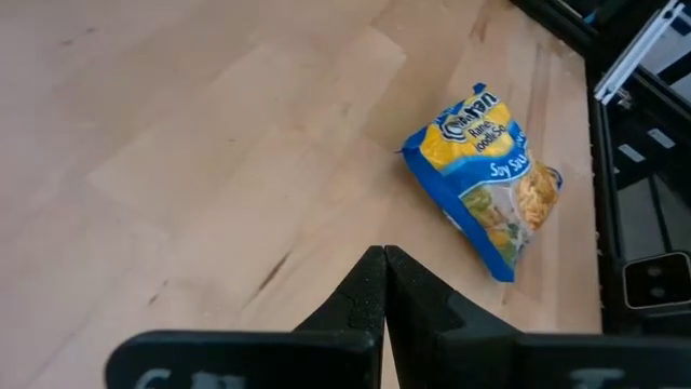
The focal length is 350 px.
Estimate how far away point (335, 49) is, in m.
0.293
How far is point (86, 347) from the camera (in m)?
0.136
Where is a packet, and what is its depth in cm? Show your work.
Pixel: (487, 177)
Edges: (439, 115), (533, 234)
Size in the image = √((533 - 439)² + (234 - 115)²) = 152 px
Physical size ≈ 10.6 cm
Depth = focal length × physical size / size in the image = 350 × 10.6 / 152 = 24.4 cm
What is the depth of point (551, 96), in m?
0.430
